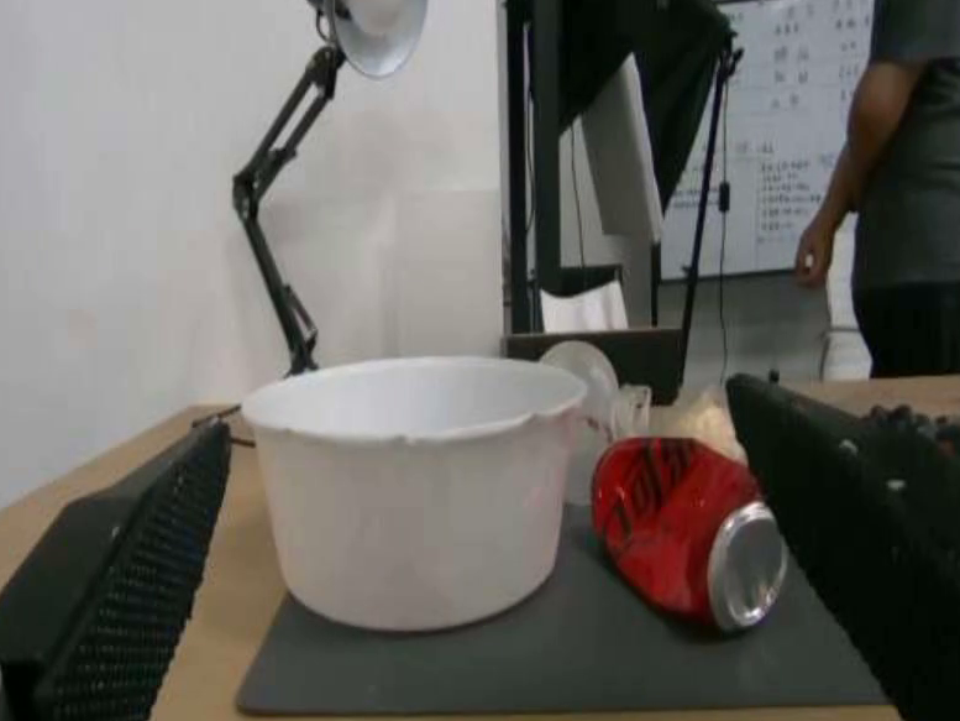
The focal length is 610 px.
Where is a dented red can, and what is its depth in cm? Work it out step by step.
Location: (685, 523)
Endpoints: (593, 496), (787, 563)
Size in the image = √((787 − 593)² + (563 − 496)²) = 205 px
Physical size ≈ 12.1 cm
Distance = focal length × physical size / size in the image = 610 × 12.1 / 205 = 36.0 cm
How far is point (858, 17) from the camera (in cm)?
245.6
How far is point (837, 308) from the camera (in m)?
2.194
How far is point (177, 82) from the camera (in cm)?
88.8
